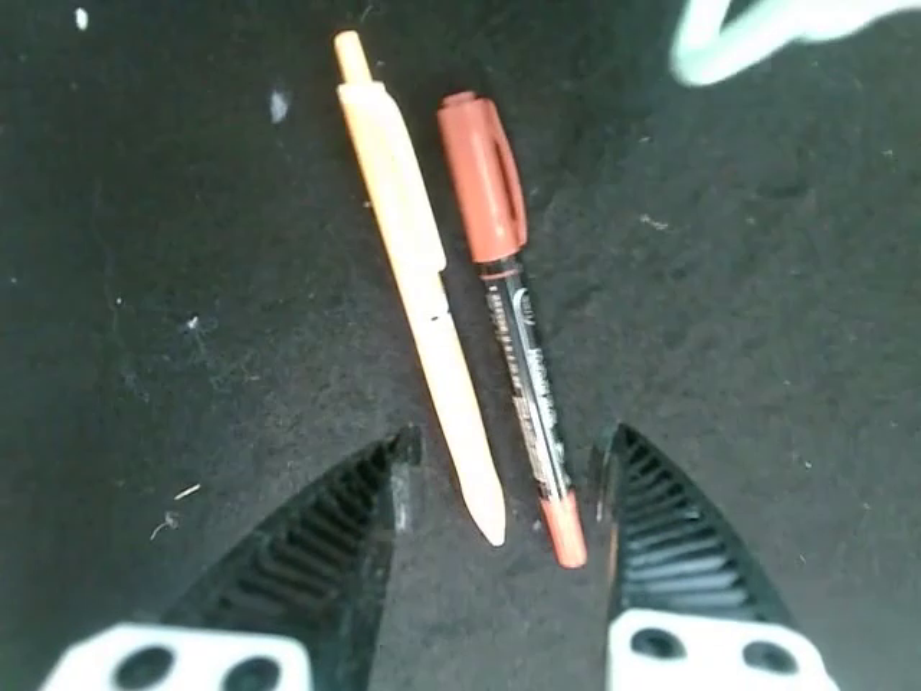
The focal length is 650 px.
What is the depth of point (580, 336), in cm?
19.6
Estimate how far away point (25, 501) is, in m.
0.188
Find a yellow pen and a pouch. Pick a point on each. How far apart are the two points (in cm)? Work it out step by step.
Yellow pen: pixel (418, 274), depth: about 17.6 cm
Pouch: pixel (761, 30), depth: about 17.8 cm
Offset across the image: about 11.5 cm
Depth offset = 17.8 - 17.6 = 0.2 cm
Straight-line distance = sqrt(offset across the image^2 + depth offset^2) = sqrt(11.5^2 + 0.2^2) = 11.5 cm
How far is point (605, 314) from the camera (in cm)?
19.5
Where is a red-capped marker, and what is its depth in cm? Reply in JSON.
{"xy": [511, 330], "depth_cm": 18.8}
